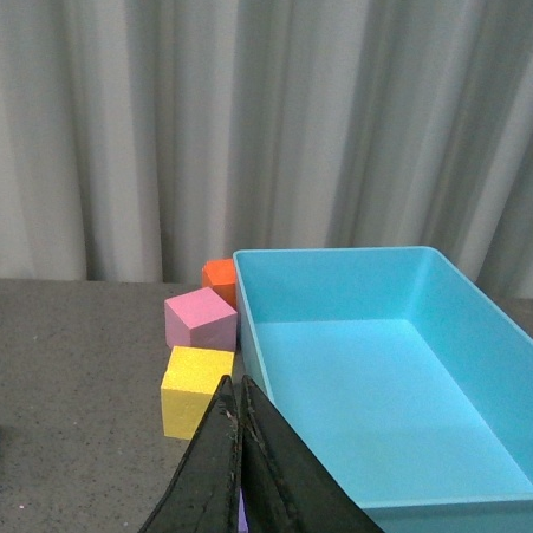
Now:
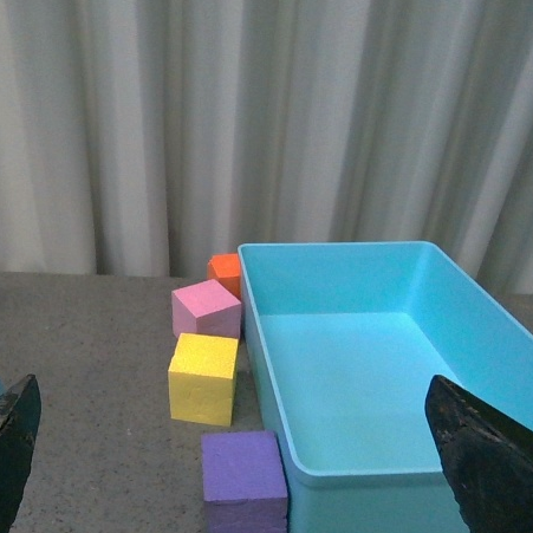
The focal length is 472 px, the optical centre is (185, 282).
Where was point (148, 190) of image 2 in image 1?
[139, 194]
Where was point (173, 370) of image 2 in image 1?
[165, 386]
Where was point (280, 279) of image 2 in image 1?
[277, 286]
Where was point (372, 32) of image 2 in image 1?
[372, 29]
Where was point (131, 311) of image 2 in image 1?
[123, 319]
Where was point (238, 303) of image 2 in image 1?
[233, 312]
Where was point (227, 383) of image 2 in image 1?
hidden
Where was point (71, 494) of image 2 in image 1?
[59, 521]
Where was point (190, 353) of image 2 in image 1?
[184, 368]
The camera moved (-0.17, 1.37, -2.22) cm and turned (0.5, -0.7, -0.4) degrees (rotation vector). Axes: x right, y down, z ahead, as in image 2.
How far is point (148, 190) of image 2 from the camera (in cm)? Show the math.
In image 1: (139, 194)
Lens distortion: small
Corrected for the turn = (139, 194) rotated by (-0.5, 0.7, 0.4) degrees = (145, 198)
Parallax in y = 198 - 190 = 8 px, too small to triangulate
Depth ~ 64.3 cm
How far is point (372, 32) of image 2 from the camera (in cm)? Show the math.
In image 1: (372, 29)
Lens distortion: small
Corrected for the turn = (372, 29) rotated by (-0.5, 0.7, 0.4) degrees = (380, 34)
Parallax in x = 380 - 372 = 8 px, too small to triangulate
Depth ~ 54.4 cm
